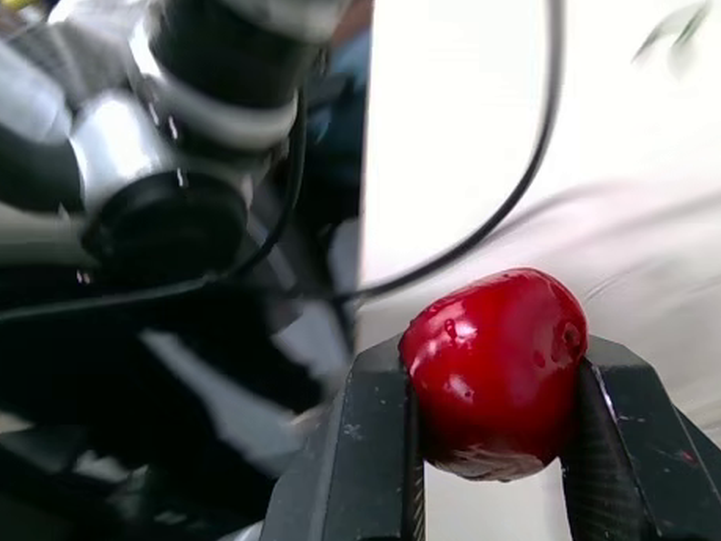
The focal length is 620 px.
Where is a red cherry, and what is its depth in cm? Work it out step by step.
Location: (494, 354)
Edge pixels: (480, 280), (524, 475)
Span in the image = sqrt((524 - 480)^2 + (475 - 280)^2) = 200 px
Real span: about 2.6 cm
Depth = focal length * real span / span in the image = 620 * 2.6 / 200 = 8.1 cm
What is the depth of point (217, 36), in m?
0.224
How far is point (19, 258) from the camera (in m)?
0.241
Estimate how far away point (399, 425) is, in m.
0.068
